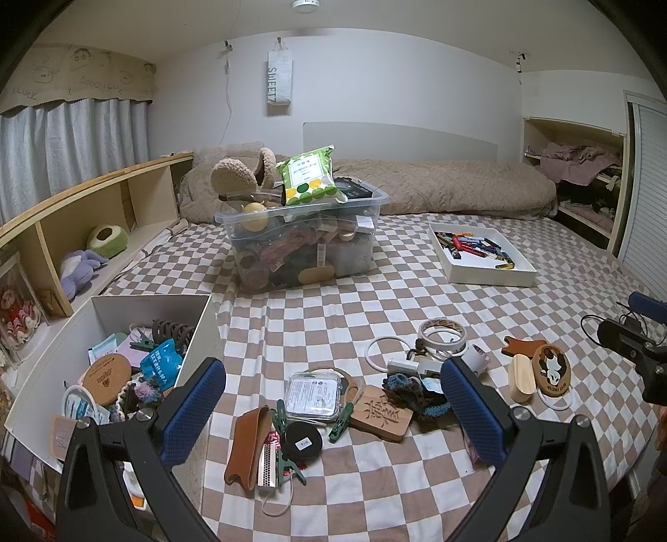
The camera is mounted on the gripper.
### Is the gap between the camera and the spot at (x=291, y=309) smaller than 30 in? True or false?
true

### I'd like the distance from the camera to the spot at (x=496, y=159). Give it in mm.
approximately 1201 mm

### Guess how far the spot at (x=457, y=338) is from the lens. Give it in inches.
approximately 16.3 in

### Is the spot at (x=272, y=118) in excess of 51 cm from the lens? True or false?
true

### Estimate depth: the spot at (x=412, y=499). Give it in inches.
approximately 7.7 in

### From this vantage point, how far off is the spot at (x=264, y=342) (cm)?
approximately 42.2 cm

